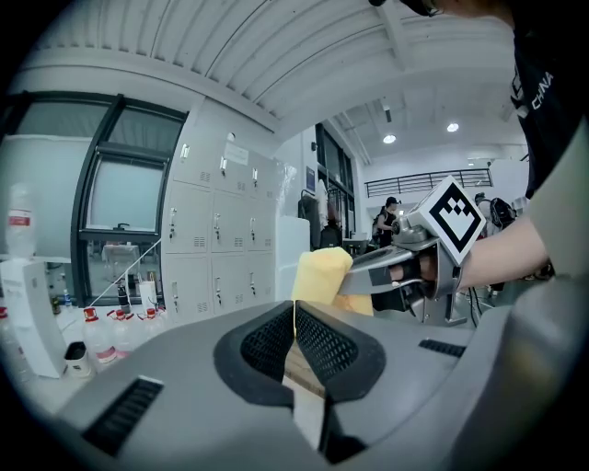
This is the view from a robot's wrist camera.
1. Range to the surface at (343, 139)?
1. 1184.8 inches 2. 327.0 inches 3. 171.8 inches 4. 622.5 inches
3
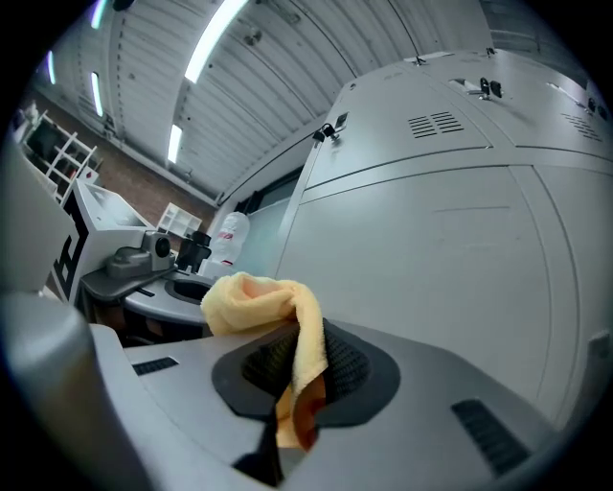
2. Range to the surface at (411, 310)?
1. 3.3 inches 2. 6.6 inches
1
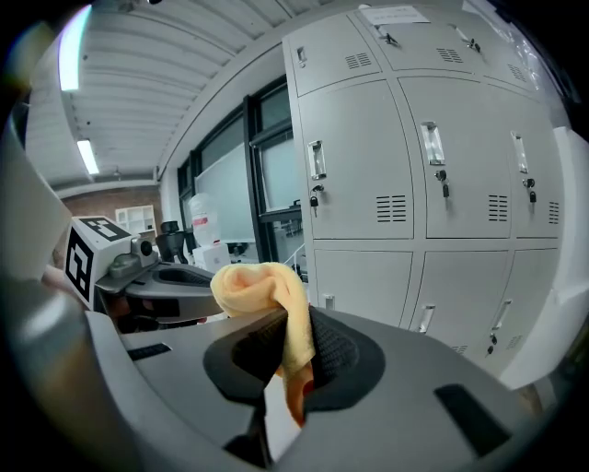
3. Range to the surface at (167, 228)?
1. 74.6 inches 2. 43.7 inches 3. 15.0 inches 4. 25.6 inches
1
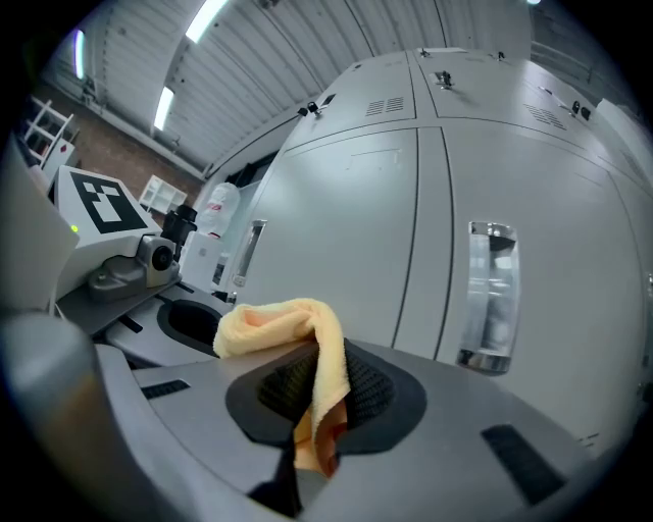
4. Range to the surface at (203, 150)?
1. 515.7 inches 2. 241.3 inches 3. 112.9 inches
3
